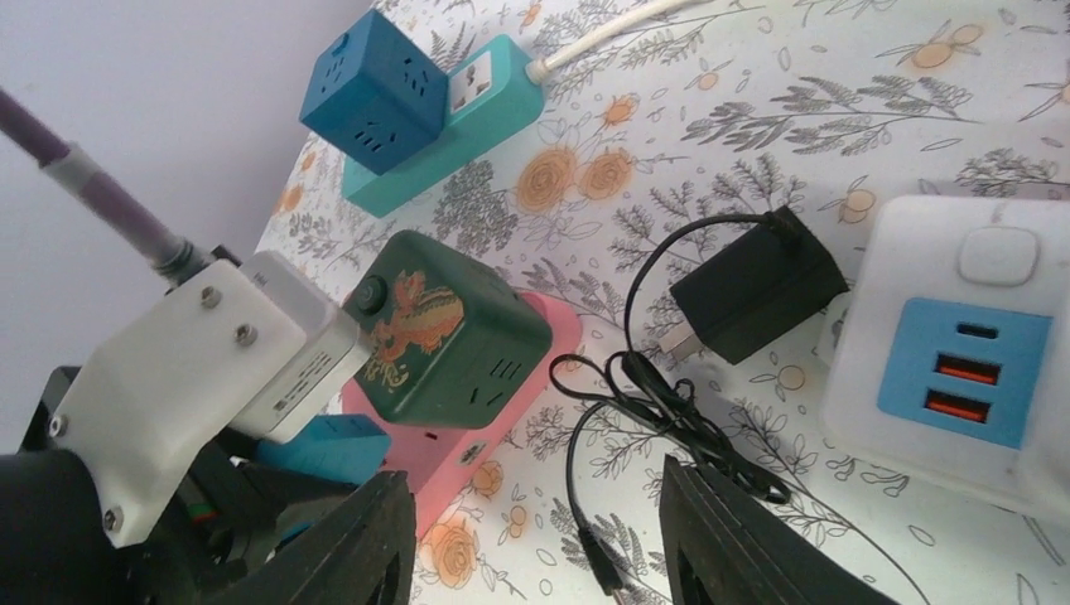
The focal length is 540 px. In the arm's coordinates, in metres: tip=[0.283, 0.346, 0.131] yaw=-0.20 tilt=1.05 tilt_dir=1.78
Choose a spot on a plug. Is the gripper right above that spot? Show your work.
Plug: pixel (755, 289)
Where the gripper would land: (760, 539)
Offset right in the image ≈ 0.022 m
Offset up in the image ≈ 0.072 m
Image right, in the arm's axes = (cos(yaw), sin(yaw)) = (cos(-0.20), sin(-0.20)) = (0.980, -0.199)
Image up, in the arm's axes = (-sin(yaw), cos(yaw)) = (0.199, 0.980)
Move = offset right × image right + offset up × image up = 0.022 × (0.980, -0.199) + 0.072 × (0.199, 0.980) = (0.036, 0.066) m
New position = tip + move = (0.283, 0.346) + (0.036, 0.066) = (0.319, 0.412) m
Distance to move = √(0.036² + 0.066²) = 0.075 m
Lined up (within 0.02 m)? 0.075 ≥ 0.02, so no
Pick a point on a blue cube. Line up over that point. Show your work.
Blue cube: pixel (372, 95)
Where the gripper would land: (760, 539)
Offset right in the image ≈ -0.139 m
Offset up in the image ≈ 0.224 m
Image right, in the arm's axes = (cos(yaw), sin(yaw)) = (cos(-0.20), sin(-0.20)) = (0.980, -0.199)
Image up, in the arm's axes = (-sin(yaw), cos(yaw)) = (0.199, 0.980)
Move = offset right × image right + offset up × image up = -0.139 × (0.980, -0.199) + 0.224 × (0.199, 0.980) = (-0.092, 0.247) m
New position = tip + move = (0.283, 0.346) + (-0.092, 0.247) = (0.191, 0.593) m
Distance to move = √((-0.092)² + 0.247²) = 0.264 m
Lined up to begin with (within 0.02 m)? 0.264 ≥ 0.02, so no
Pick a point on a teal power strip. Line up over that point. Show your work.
Teal power strip: pixel (442, 145)
Where the gripper would land: (760, 539)
Offset right in the image ≈ -0.144 m
Offset up in the image ≈ 0.233 m
Image right, in the arm's axes = (cos(yaw), sin(yaw)) = (cos(-0.20), sin(-0.20)) = (0.980, -0.199)
Image up, in the arm's axes = (-sin(yaw), cos(yaw)) = (0.199, 0.980)
Move = offset right × image right + offset up × image up = -0.144 × (0.980, -0.199) + 0.233 × (0.199, 0.980) = (-0.095, 0.257) m
New position = tip + move = (0.283, 0.346) + (-0.095, 0.257) = (0.188, 0.603) m
Distance to move = √((-0.095)² + 0.257²) = 0.274 m
Lined up to begin with (within 0.02 m)? 0.274 ≥ 0.02, so no
